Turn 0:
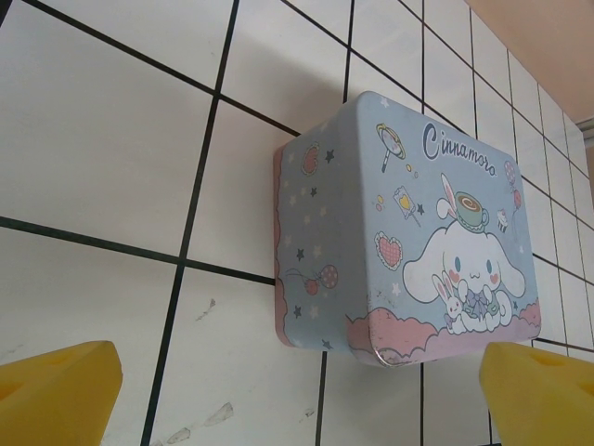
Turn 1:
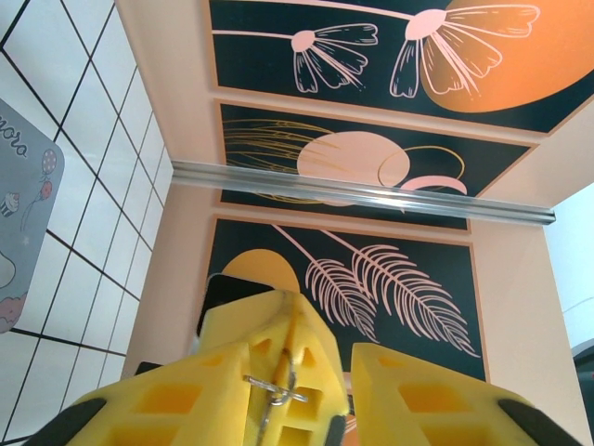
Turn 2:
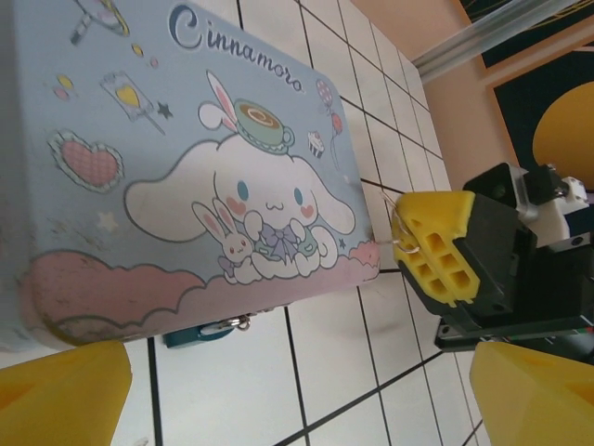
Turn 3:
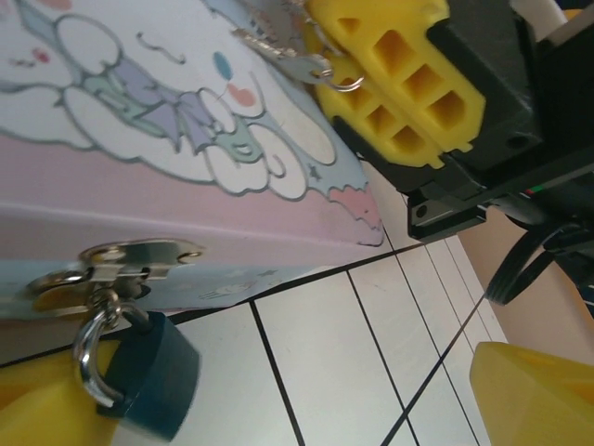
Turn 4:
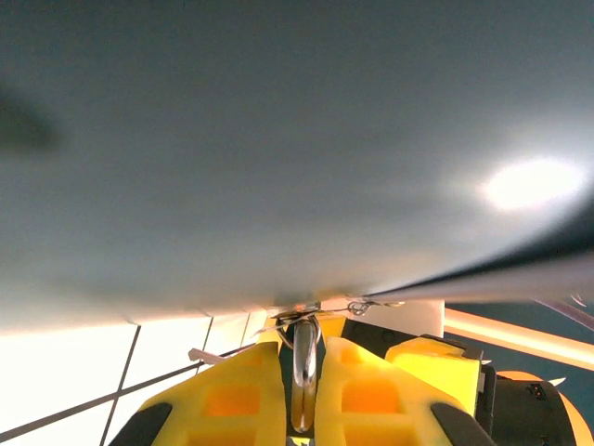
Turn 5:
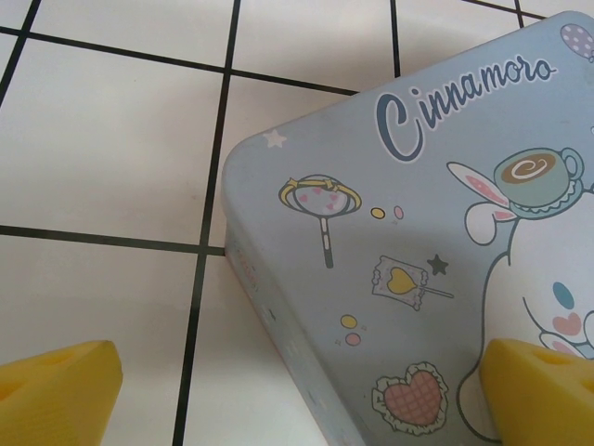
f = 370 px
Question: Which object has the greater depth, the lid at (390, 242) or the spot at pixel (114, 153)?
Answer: The spot at pixel (114, 153)

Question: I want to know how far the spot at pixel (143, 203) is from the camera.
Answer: 0.164 m

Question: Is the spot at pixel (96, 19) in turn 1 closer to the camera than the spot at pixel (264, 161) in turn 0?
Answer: No

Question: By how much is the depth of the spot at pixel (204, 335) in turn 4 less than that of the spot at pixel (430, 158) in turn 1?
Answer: 0.489 m

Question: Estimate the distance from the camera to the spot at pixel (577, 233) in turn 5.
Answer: 0.111 m

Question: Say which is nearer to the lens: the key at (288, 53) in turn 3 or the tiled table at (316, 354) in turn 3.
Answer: The key

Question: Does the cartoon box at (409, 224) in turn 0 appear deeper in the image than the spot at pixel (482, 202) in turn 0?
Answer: No

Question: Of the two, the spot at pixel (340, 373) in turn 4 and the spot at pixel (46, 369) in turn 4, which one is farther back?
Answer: The spot at pixel (46, 369) in turn 4

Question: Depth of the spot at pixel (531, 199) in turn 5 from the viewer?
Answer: 0.113 m

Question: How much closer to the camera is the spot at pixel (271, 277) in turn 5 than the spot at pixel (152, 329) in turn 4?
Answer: 0.118 m

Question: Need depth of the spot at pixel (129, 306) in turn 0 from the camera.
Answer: 0.165 m

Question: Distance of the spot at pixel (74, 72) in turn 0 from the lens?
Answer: 0.169 m

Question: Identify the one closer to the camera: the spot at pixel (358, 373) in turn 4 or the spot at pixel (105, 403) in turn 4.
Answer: The spot at pixel (358, 373) in turn 4

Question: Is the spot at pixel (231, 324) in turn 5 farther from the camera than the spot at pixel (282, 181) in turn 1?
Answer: No

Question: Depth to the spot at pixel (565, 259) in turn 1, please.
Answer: 1.761 m

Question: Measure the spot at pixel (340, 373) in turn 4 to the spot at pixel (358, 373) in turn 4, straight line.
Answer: 0.004 m

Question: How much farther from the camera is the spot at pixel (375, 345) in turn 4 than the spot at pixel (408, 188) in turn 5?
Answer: 0.083 m

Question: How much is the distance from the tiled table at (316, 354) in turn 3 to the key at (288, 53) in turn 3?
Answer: 0.144 m

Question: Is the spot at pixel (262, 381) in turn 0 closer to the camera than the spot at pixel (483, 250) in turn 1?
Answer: Yes

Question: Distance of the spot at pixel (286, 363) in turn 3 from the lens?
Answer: 0.171 m

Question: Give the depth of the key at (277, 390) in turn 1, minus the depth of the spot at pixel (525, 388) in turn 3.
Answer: 0.031 m

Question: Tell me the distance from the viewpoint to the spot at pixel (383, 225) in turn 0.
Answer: 0.166 m

